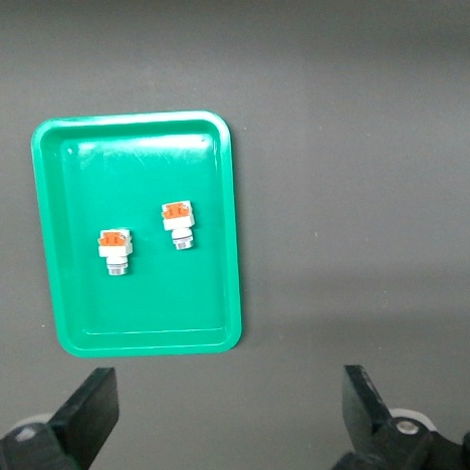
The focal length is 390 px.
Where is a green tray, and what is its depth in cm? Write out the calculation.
Pixel: (108, 170)
Endpoints: (129, 114), (143, 355)
Apparent size = √((143 - 129)² + (355 - 114)²) = 241 px
True size ≈ 33.4 cm
Depth = focal length · true size / apparent size = 390 · 33.4 / 241 = 54.0 cm
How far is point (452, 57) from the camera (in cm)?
51.2
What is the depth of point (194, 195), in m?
0.55
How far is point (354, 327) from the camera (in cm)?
57.5
